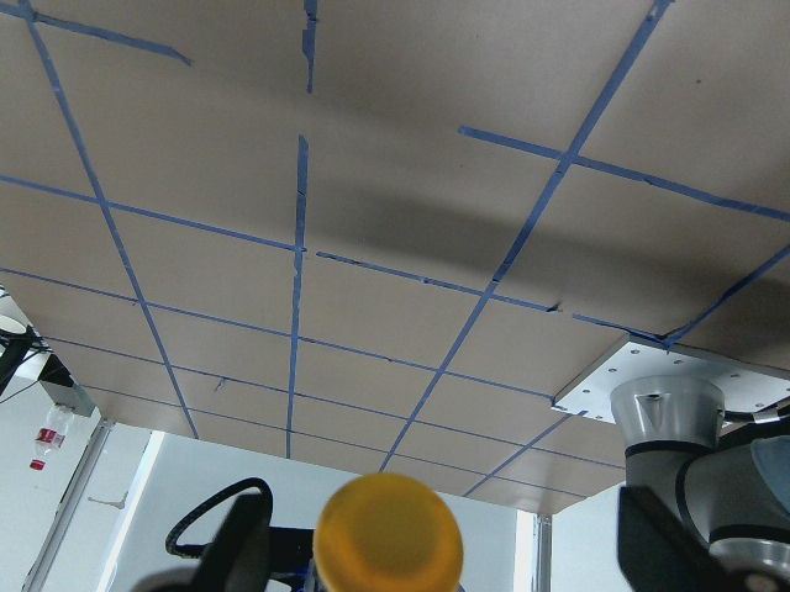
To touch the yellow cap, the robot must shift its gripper 1.4 centimeters left, 0.0 centimeters down and 1.5 centimeters back.
